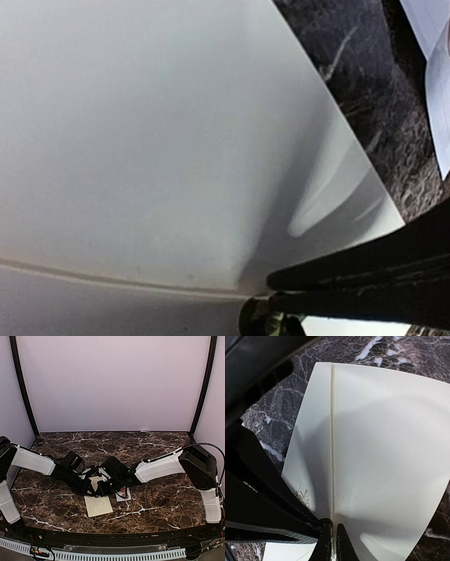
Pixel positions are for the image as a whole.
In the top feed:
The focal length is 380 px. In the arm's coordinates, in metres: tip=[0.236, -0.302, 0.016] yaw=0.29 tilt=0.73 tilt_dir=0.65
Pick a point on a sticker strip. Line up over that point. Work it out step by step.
Sticker strip: pixel (442, 8)
Spot straight below the gripper: (261, 323)
Error right in the image ≈ 0.085 m
Error up in the image ≈ 0.090 m
Image right, in the arm's axes = (cos(yaw), sin(yaw)) = (cos(0.29), sin(0.29)) = (0.958, 0.286)
Image up, in the arm's axes = (-sin(yaw), cos(yaw)) = (-0.286, 0.958)
Move = error right × image right + error up × image up = 0.085 × (0.958, 0.286) + 0.090 × (-0.286, 0.958) = (0.056, 0.111) m
Target = tip + move = (0.236, -0.302) + (0.056, 0.111) = (0.292, -0.191) m
Distance to move = √(0.056² + 0.111²) = 0.124 m
Lined up before moving (within 0.02 m)? 0.124 ≥ 0.02, so no
